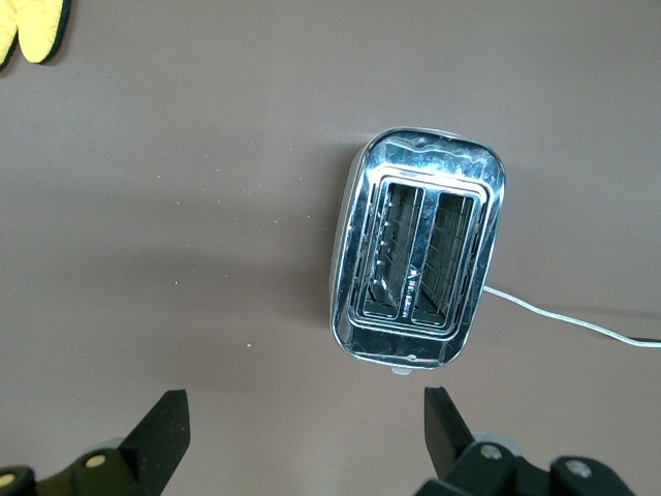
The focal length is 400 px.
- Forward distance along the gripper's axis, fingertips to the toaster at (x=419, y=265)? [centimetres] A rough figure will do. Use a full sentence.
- The along-axis distance from the fingertips to the toaster at (x=419, y=265) works out to 25cm.
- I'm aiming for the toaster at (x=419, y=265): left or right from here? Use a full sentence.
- The toaster at (x=419, y=265) lies to the gripper's right.
